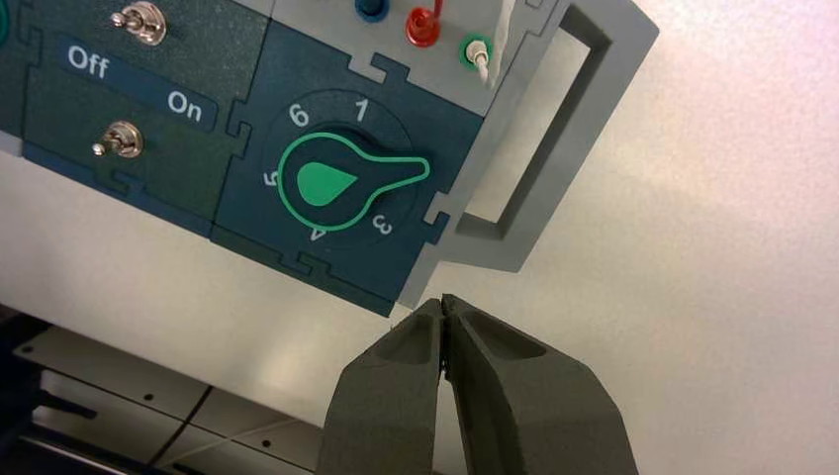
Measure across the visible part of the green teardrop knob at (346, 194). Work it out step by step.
Real size ≈ 3.7 cm
Edges: (336, 231), (360, 147)
Size in pixels = √((360 − 336)² + (231 − 147)²) = 87 px
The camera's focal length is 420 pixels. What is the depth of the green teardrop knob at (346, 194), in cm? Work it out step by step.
Depth = focal length × real size / size in pixels = 420 × 3.7 / 87 = 17.9 cm
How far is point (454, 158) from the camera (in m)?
0.185
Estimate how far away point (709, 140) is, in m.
0.251
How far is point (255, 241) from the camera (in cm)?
20.8
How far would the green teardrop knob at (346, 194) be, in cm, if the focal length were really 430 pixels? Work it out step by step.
Depth = focal length × real size / size in pixels = 430 × 3.7 / 87 = 18.3 cm
